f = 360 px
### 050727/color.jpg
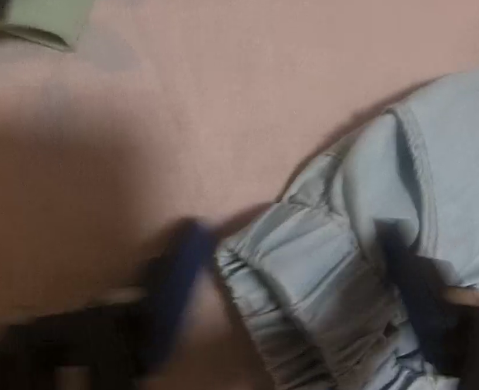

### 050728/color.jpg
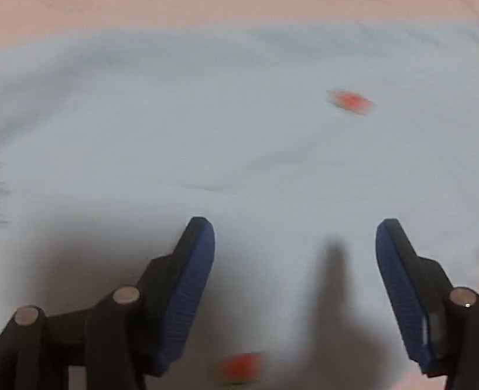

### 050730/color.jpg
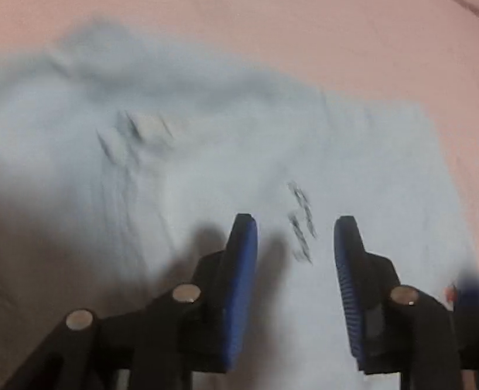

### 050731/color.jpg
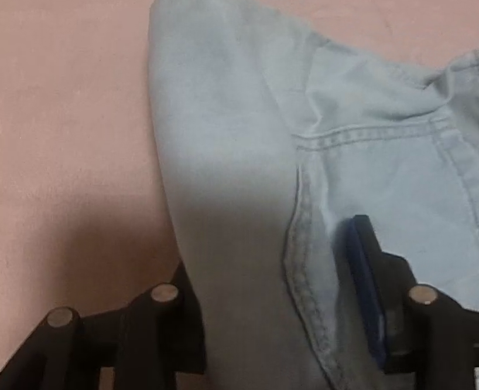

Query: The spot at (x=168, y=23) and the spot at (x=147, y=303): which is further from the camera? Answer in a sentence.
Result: As for the spot at (x=168, y=23) and the spot at (x=147, y=303), the farther away is the spot at (x=168, y=23).
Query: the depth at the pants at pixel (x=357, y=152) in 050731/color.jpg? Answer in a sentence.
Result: The camera is separated from the pants at pixel (x=357, y=152) in 050731/color.jpg by 5.1 in.
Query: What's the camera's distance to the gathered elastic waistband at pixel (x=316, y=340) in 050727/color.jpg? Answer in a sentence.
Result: From where the picture was taken, the gathered elastic waistband at pixel (x=316, y=340) in 050727/color.jpg is about 4.0 in away.
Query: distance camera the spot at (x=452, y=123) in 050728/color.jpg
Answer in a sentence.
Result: The spot at (x=452, y=123) in 050728/color.jpg is at a depth of 7.9 in.
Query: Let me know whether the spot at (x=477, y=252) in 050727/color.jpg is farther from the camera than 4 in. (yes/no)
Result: yes
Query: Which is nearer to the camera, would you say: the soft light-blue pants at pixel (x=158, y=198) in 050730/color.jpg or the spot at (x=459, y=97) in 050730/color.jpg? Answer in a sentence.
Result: For the soft light-blue pants at pixel (x=158, y=198) in 050730/color.jpg versus the spot at (x=459, y=97) in 050730/color.jpg, closer to the camera is the soft light-blue pants at pixel (x=158, y=198) in 050730/color.jpg.
